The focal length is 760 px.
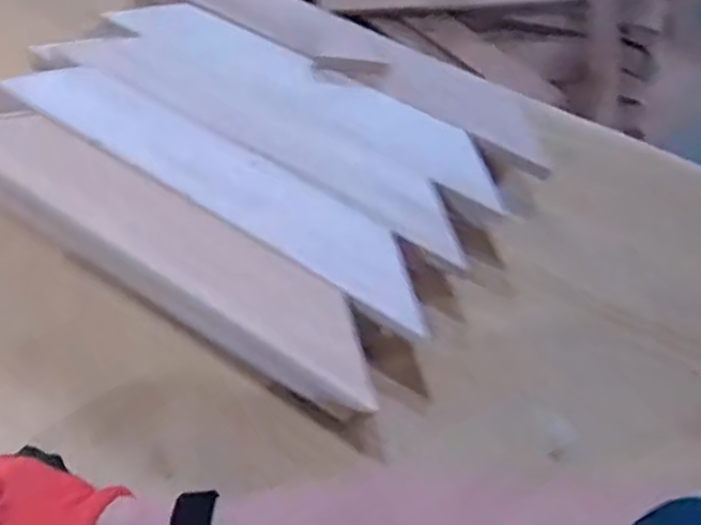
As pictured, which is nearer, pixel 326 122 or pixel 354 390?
pixel 354 390

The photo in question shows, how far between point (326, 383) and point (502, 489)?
0.509 ft

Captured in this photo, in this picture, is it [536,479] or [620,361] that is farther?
[620,361]

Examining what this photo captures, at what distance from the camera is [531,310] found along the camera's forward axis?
0.646 meters

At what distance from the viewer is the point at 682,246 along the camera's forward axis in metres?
0.698

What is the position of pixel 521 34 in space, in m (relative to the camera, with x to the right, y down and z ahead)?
(0.404, -0.559, 1.874)

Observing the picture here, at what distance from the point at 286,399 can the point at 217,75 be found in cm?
27.4

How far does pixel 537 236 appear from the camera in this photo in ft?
2.204

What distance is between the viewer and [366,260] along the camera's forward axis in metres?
0.535

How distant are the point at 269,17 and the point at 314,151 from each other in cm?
16.5

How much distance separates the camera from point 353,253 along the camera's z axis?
0.538m

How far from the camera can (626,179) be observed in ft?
2.336

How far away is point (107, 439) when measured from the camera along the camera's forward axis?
0.520 metres

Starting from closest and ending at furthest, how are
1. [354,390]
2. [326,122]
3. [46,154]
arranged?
[354,390] → [46,154] → [326,122]

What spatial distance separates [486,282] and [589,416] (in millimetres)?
121

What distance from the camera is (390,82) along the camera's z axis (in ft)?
2.100

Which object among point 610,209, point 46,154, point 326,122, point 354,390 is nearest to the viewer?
point 354,390

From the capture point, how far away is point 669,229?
2.310ft

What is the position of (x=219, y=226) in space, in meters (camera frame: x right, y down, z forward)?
(-0.096, -0.027, 0.537)

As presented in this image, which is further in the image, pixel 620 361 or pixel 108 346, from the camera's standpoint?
pixel 620 361

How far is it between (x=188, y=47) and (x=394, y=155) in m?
0.208

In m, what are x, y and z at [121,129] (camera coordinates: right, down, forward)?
(-0.181, -0.105, 0.567)

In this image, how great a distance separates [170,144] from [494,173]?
0.255 metres
